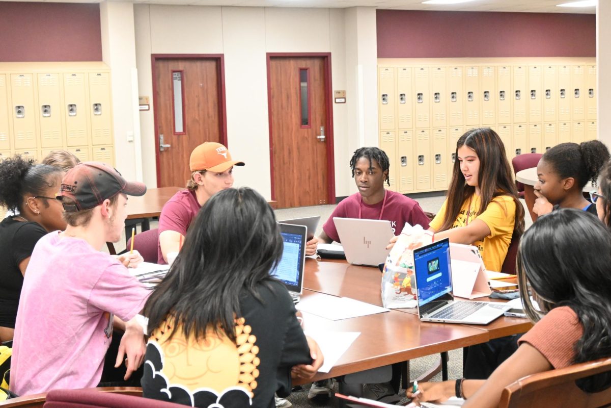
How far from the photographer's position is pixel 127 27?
8508 mm

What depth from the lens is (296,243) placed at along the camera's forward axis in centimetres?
272

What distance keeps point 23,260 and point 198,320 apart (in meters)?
1.23

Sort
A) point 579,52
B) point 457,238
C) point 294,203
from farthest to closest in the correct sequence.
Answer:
point 579,52
point 294,203
point 457,238

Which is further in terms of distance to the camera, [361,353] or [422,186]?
[422,186]

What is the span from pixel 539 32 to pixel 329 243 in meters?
9.06

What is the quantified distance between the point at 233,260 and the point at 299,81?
8437 mm

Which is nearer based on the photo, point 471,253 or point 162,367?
point 162,367

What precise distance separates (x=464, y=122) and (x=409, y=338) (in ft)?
30.1

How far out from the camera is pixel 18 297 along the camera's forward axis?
2645 mm

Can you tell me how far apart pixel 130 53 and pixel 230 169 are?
5.58 m

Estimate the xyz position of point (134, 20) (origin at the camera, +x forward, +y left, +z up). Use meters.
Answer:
(8.76, 2.17, 2.32)

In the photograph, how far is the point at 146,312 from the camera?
1786mm

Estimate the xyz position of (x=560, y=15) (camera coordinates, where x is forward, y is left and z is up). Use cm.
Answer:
(1178, -434, 321)

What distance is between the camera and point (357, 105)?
9961 millimetres

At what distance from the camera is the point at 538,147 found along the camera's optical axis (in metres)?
11.6

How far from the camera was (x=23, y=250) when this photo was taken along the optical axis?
259cm

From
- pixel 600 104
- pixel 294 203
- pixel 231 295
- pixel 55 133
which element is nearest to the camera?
pixel 231 295

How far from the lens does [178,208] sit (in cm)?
349

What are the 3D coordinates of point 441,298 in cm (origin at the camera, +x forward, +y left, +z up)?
(253, -50, -34)

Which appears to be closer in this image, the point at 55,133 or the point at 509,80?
the point at 55,133

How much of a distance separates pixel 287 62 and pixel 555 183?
688cm

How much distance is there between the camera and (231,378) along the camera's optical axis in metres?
1.66
